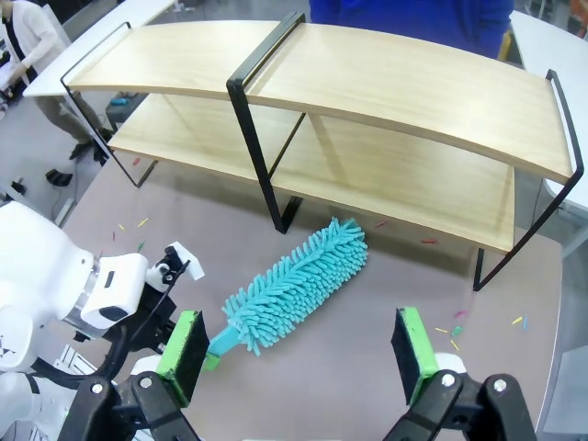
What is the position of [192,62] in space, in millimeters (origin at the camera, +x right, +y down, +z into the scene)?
(-150, -242, 432)

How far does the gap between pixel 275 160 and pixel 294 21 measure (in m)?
0.230

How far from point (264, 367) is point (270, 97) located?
1.419 ft

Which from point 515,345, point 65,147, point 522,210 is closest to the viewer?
point 515,345

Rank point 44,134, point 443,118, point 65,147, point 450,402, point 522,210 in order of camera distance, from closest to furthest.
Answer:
point 450,402 < point 443,118 < point 522,210 < point 65,147 < point 44,134

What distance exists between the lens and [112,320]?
0.953 feet

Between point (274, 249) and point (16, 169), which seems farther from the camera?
point (16, 169)

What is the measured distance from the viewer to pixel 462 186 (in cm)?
47.9

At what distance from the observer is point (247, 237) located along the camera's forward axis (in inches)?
26.39

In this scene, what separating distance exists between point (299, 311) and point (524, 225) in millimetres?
1391

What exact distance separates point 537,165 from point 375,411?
0.438 meters

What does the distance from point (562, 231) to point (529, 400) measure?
1.331m

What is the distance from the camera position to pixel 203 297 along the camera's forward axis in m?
0.620

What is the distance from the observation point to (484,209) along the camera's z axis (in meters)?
0.454

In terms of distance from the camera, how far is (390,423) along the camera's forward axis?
0.467 metres

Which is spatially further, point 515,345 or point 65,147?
point 65,147

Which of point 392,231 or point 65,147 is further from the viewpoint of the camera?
point 65,147

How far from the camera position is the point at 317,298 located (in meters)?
0.526

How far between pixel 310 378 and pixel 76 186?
2316 mm

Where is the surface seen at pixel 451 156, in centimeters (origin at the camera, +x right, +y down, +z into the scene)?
(26.5, -11.8, 51.0)

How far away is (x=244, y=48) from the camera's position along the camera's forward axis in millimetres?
428

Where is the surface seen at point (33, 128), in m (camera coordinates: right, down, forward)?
(-2.781, -1.049, 2.645)

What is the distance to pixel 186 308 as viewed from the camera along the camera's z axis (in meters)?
0.611
